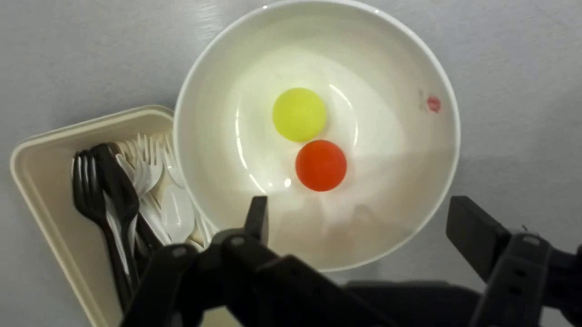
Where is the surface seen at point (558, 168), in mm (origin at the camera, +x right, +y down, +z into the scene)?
(222, 4, 277)

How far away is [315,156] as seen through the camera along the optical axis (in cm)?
26.9

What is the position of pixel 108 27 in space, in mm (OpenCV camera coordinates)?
(-146, -109, 266)

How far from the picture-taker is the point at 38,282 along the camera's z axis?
35.9 centimetres

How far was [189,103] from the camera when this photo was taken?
21.3 cm

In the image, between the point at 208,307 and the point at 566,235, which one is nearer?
the point at 208,307

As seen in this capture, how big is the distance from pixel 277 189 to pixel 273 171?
0.59 inches

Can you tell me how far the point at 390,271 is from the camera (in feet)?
1.047

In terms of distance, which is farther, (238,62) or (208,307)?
(238,62)

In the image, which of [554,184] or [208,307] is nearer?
[208,307]

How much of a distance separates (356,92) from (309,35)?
0.059 meters

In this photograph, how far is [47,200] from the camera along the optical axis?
11.23 inches

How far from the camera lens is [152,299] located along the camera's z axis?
88 mm

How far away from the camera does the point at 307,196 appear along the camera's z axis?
28.2 cm

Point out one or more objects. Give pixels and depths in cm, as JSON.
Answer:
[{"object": "red ball", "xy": [320, 165], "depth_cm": 27.0}, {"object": "white bowl", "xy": [403, 77], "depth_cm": 21.8}, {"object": "tan tray", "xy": [49, 182], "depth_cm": 28.6}, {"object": "yellow ball", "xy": [299, 114], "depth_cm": 25.6}]

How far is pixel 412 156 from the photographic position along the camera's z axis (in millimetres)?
243

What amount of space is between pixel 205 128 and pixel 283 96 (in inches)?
2.51
